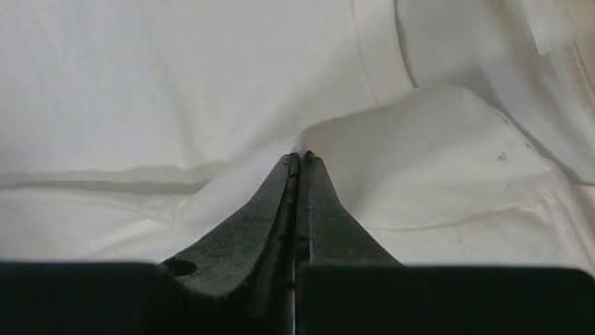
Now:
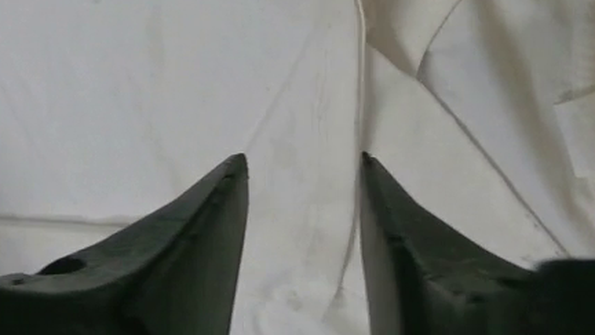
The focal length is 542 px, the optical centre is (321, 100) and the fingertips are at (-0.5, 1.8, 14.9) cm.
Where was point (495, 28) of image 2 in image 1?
out of view
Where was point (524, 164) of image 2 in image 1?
[495, 49]
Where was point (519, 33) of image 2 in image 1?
out of view
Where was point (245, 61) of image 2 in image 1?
out of view
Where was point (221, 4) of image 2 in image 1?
out of view
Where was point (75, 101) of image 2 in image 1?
[90, 40]
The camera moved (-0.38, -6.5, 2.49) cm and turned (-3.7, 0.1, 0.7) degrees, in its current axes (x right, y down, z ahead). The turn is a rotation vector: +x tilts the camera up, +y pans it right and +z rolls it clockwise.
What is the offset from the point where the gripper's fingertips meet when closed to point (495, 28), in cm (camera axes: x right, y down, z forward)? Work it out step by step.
Match in image 1: out of view, so can't triangulate
Depth ≈ 20.2 cm
Right of the camera = (x − centre x) × depth / focal length = (495 − 321) × 20.2 / 542 = 6.5 cm
Down from the camera = (y − centre y) × depth / focal length = (28 − 100) × 20.2 / 542 = -2.7 cm
Offset = (right, down, depth) − fingertips = (6.5, -2.7, 20.2) − (-0.5, 1.8, 14.9) = (7.0, -4.5, 5.3) cm
Is that point where the fingertips would close? no
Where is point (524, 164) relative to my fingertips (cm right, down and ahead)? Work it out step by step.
Match in image 1: (495, 49)
Lens distortion: small
Corrected for the turn = (495, 49) rotated by (3.7, -0.1, -0.7) degrees = (495, 11)
Parallax in y = 11 − 164 = -153 px
Pixels from centre = 11 − 100 = -89 px
Depth = (focal length × move down − pixels from centre × move ahead) / parallax = (542 × (-6.5) − (-89) × 2.49) / (-153) = (-3523 − (-221.61)) / (-153) = -3301.39 / (-153) = 21.6 cm
Right of the camera = (x − centre x) × depth / focal length = (524 − 321) × 21.6 / 542 = 8.1 cm
Down from the camera = (y − centre y) × depth / focal length = (164 − 100) × 21.6 / 542 = 2.6 cm
Offset = (right, down, depth) − fingertips = (8.1, 2.6, 21.6) − (-0.5, 1.8, 14.9) = (8.6, 0.8, 6.7) cm
Is that point where the fingertips would close? no
